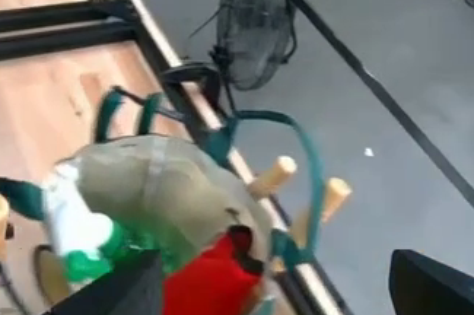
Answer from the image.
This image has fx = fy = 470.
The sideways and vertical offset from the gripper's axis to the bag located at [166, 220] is 7.6cm to the left and 12.1cm down.
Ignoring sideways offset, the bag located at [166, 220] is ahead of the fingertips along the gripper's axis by 28.4cm.
